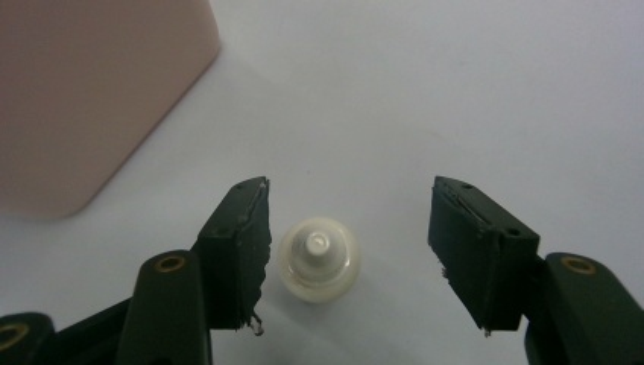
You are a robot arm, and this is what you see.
Query: What's the range from the camera to the small white bottle at [319, 259]? Roughly is fine.
Result: 162 millimeters
Query: what is distance of point [186, 241] to the camera
Roughly is fine.
Result: 170 millimeters
Query: depth from camera for point [123, 257]
Roughly is fine.
Result: 168 millimeters
Query: Any idea how far point [123, 257] is from the small white bottle at [319, 259]? Roughly is fine.
Result: 100 millimeters
